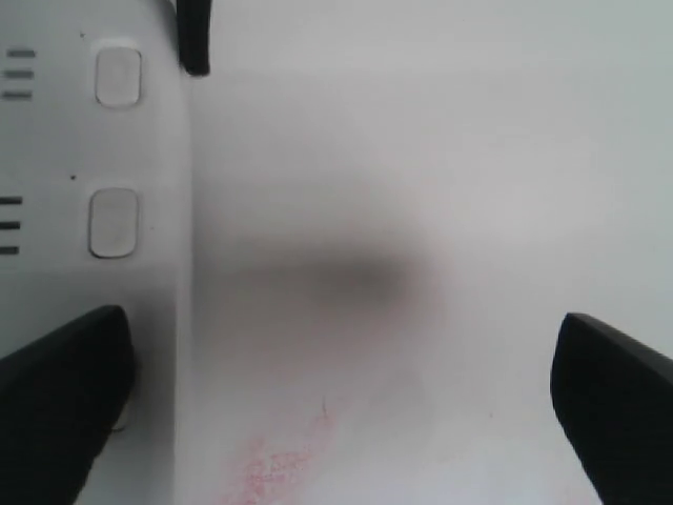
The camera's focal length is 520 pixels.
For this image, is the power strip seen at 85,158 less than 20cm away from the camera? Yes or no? Yes
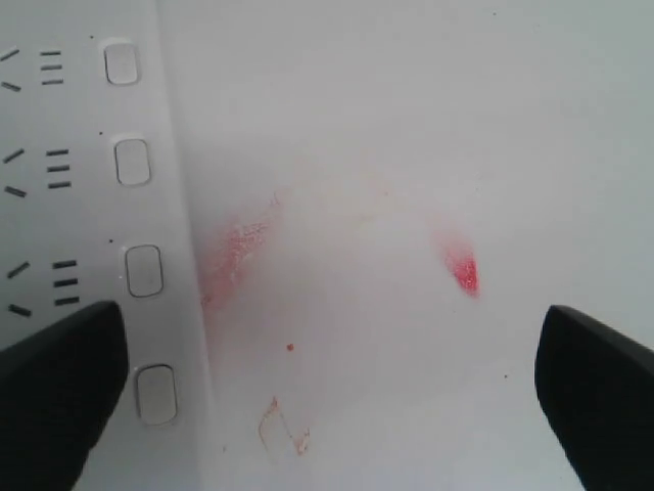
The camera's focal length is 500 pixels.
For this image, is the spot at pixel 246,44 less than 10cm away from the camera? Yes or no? No
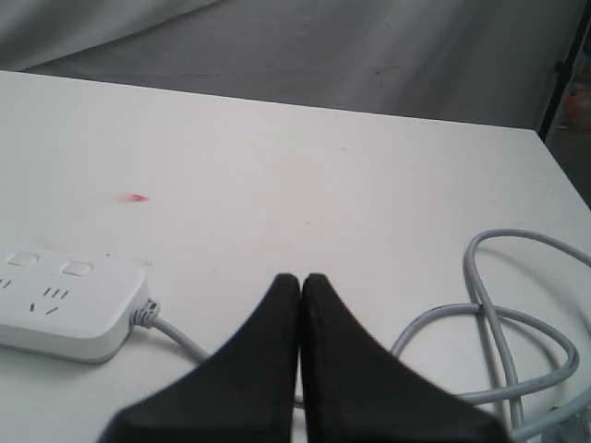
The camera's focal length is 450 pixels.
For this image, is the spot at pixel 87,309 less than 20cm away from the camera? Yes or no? No
